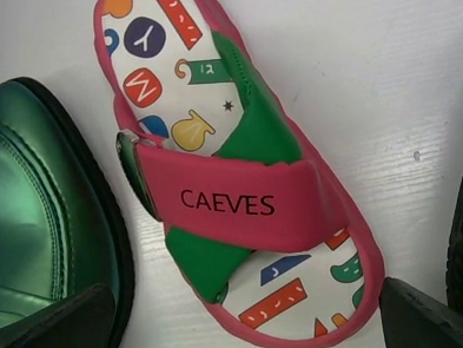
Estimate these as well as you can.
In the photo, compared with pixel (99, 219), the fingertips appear lower.
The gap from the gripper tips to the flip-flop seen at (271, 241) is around 6.8cm.
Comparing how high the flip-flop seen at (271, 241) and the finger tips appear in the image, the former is higher.
